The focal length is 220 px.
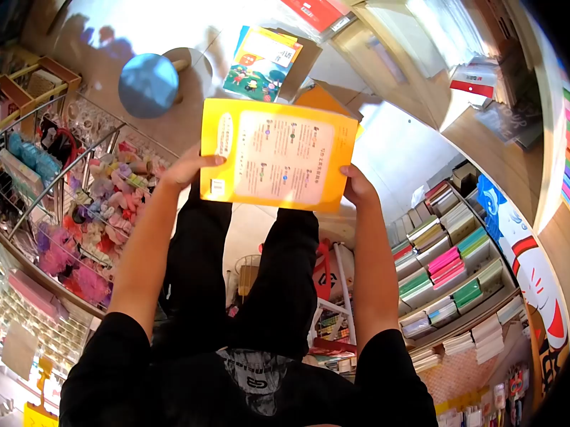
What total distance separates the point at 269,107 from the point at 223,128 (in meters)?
0.095

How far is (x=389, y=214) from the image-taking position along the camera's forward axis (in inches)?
52.34

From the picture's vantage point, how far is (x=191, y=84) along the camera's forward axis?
29.69 inches

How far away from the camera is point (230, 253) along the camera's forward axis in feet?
5.333

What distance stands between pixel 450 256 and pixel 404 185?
49.5 cm

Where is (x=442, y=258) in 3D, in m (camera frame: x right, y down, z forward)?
(0.852, 0.235, 0.932)

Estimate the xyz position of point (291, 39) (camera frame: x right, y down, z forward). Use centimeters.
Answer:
(4.0, -57.8, 56.1)

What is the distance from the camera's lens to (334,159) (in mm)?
416

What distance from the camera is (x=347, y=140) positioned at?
403 millimetres

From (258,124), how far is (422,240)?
114.6cm

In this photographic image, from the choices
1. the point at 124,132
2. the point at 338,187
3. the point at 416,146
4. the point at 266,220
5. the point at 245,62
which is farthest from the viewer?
the point at 266,220

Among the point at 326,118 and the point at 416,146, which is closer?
the point at 326,118

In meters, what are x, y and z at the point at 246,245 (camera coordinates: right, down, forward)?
(-0.268, 0.227, 1.503)

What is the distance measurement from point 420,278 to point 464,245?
1.021 ft

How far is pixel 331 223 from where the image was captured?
4.316ft

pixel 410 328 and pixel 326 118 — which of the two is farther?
pixel 410 328

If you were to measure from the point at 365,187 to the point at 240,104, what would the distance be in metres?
0.300

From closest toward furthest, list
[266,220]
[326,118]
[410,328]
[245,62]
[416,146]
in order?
[326,118], [245,62], [410,328], [416,146], [266,220]

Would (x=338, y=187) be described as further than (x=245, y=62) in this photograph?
No

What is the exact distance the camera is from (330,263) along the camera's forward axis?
53.61 inches

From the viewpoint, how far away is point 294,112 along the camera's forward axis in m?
0.381

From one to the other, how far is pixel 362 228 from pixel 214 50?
83.5 centimetres

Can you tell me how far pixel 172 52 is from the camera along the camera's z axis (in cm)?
62.8
